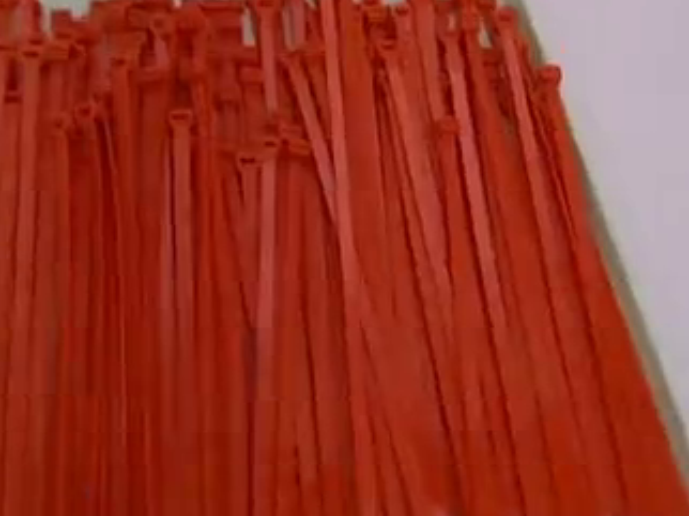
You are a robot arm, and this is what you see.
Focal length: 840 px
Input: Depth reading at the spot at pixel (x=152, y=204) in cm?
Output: 31.1
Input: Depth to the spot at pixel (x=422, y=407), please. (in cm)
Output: 28.3
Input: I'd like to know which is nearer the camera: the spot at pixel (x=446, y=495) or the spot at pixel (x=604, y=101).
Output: spot at pixel (x=446, y=495)
